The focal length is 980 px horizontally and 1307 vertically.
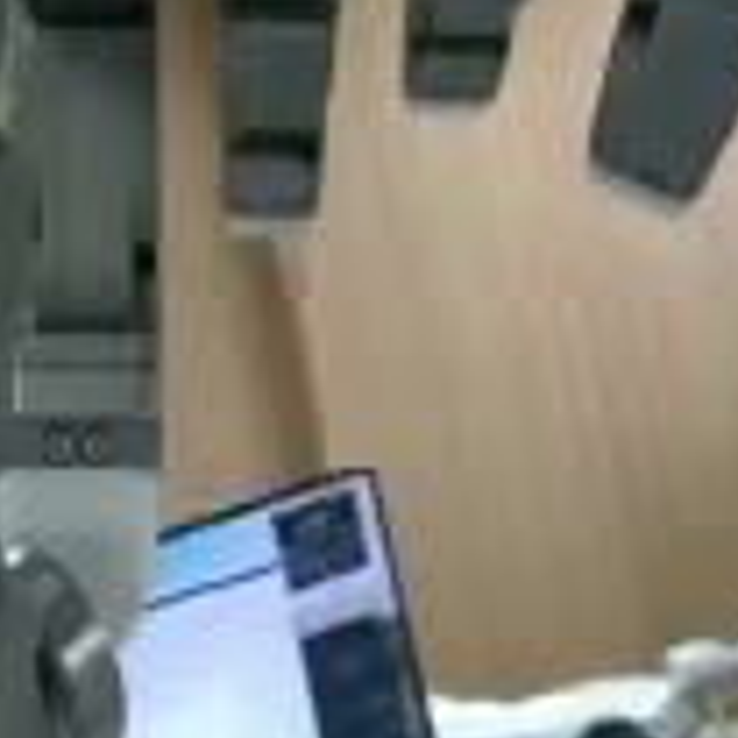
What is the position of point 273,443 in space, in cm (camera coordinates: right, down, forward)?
(-28.6, 16.6, 286.2)

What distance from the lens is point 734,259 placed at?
129.69 inches

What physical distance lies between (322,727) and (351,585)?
13.0 centimetres

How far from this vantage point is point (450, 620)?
268.2cm

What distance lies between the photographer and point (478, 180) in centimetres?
301.1

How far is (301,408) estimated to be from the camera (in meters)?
2.892

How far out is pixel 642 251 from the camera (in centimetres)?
319.9

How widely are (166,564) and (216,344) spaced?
5.756 feet

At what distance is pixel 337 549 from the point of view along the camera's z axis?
1176 mm

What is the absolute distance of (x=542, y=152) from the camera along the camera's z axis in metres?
3.139

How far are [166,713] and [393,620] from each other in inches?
10.99

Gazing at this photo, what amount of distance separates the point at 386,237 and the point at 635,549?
101.5 centimetres

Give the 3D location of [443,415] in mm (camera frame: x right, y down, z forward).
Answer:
(201, 99, 2792)

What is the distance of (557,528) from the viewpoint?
9.295 ft

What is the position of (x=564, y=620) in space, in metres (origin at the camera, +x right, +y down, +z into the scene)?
(0.531, 0.528, 2.787)

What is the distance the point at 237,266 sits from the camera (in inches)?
115.53
